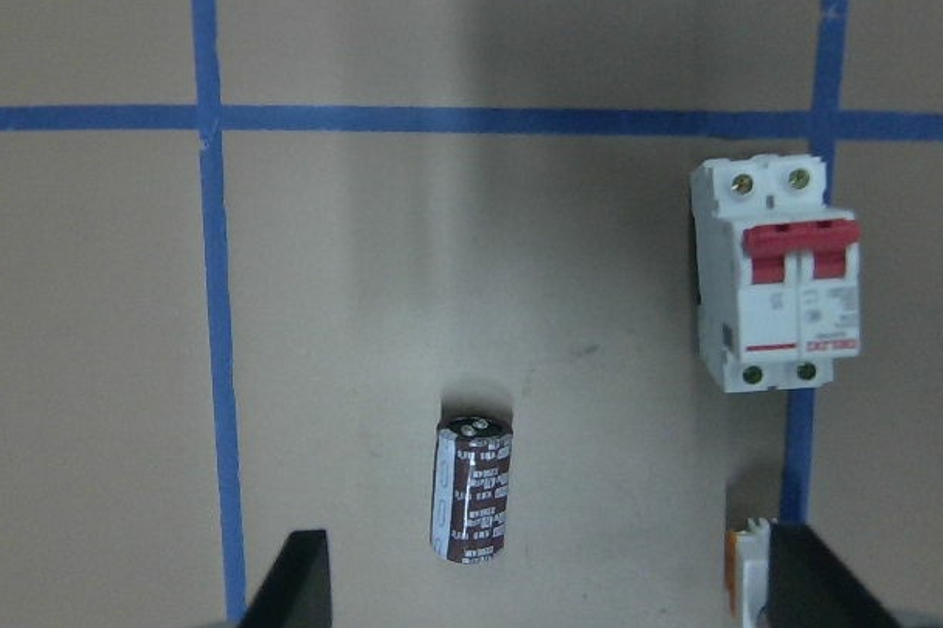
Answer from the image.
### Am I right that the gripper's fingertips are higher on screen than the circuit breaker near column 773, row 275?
Nope.

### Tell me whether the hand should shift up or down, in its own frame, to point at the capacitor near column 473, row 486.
Down.

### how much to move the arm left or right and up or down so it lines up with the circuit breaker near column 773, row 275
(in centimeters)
8.1 centimeters right and 5.3 centimeters up.

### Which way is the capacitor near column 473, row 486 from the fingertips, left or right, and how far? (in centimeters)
1.8 centimeters left.

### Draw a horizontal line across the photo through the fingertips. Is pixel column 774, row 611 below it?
Yep.

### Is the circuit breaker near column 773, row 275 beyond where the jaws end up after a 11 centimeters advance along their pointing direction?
Nope.

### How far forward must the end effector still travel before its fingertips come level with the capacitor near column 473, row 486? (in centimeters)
11.8 centimeters.

